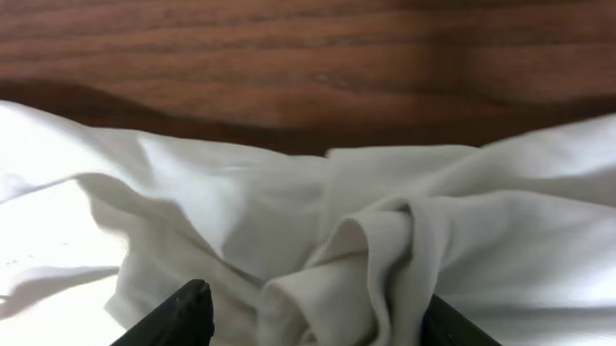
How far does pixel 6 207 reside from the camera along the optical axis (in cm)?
12.4

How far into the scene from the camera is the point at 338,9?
0.132 m

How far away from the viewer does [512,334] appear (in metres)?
0.095

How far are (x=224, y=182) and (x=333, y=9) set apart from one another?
75mm

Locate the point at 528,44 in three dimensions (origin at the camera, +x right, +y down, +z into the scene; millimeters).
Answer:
(72, -42, 119)

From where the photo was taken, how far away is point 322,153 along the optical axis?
0.426 feet

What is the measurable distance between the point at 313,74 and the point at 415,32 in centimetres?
3.8

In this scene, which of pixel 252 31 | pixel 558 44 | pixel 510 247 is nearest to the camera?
pixel 510 247

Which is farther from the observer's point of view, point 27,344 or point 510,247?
point 27,344

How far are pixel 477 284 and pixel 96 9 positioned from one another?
0.176 m

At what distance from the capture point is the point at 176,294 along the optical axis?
81 millimetres

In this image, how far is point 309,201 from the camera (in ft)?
0.354

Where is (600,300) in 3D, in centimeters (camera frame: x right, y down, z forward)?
(7.2, 3.1, 9.1)

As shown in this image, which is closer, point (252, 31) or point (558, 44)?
point (558, 44)

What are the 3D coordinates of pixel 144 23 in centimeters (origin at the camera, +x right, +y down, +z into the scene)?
(-6.7, -6.1, 14.8)

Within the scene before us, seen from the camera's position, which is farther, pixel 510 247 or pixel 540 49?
pixel 540 49

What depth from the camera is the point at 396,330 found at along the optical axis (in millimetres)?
88

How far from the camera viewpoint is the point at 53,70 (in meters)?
0.155

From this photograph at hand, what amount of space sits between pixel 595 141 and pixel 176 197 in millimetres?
121

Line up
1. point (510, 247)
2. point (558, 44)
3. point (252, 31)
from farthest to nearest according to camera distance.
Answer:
point (252, 31) → point (558, 44) → point (510, 247)

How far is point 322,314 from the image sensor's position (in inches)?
3.42

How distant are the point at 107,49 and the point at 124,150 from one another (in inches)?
2.29

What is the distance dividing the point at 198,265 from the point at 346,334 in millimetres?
51
